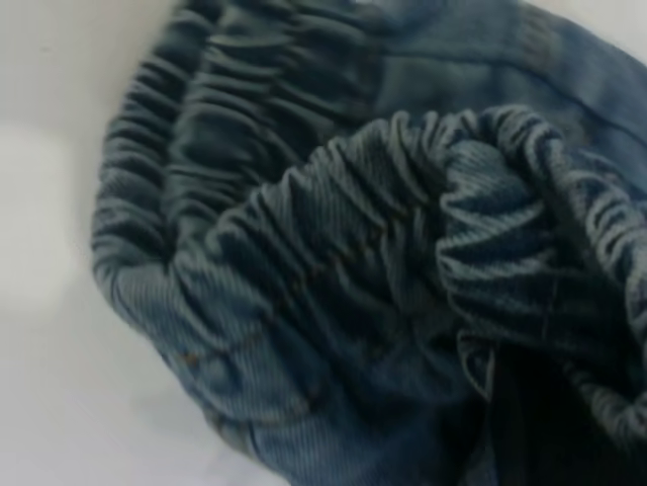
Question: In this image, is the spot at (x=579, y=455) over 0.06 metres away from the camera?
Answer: Yep.

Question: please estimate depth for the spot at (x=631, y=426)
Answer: 0.098 metres.

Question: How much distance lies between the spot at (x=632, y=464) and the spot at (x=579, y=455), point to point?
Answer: 0.013 metres.

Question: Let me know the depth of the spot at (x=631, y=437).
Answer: 0.097 metres.

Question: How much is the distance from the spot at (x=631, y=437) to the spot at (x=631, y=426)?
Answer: 0.002 metres.

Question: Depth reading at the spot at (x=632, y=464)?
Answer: 0.095 metres.

